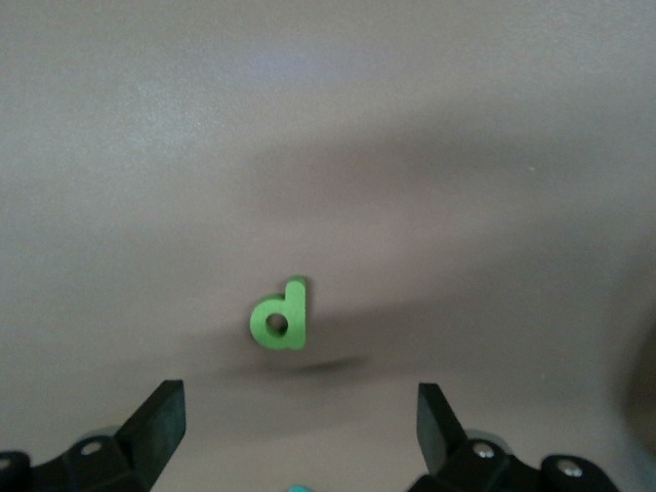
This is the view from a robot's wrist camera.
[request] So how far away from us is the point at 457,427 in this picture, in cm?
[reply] Depth: 11.6 cm.
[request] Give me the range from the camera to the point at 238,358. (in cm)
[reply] I'd estimate 18.9 cm.
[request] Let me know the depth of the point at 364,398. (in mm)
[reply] Its depth is about 193 mm.
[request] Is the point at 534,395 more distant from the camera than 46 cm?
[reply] No
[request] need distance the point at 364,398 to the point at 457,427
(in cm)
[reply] Looks like 8.3 cm.
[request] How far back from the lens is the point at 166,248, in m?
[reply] Somewhere near 0.176 m.
